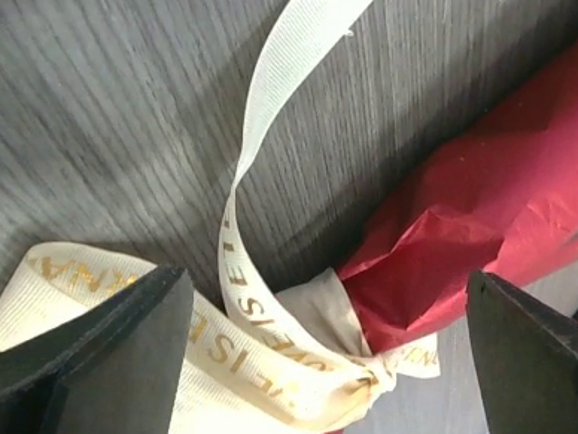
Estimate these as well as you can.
Tell me how far into the scene the surface at column 33, row 8 sits, measured from the camera. Use a full sentence.
Looking through the camera, the surface at column 33, row 8 is about 12.2 cm away.
What distance separates the surface at column 45, row 17 from the camera? Use a full sentence.
In camera coordinates, the surface at column 45, row 17 has a depth of 12.5 cm.
When you look at this photo, can you tell me which of the two, the surface at column 453, row 163 or the surface at column 571, row 288, is positioned farther away from the camera that took it? Use a full sentence.
From the camera's viewpoint, the farther of the surface at column 453, row 163 and the surface at column 571, row 288 is the surface at column 571, row 288.
how far away is the surface at column 397, row 134 from the camera in this shot
Use a full sentence.
From the viewpoint of this photo, the surface at column 397, row 134 is 22.4 cm away.
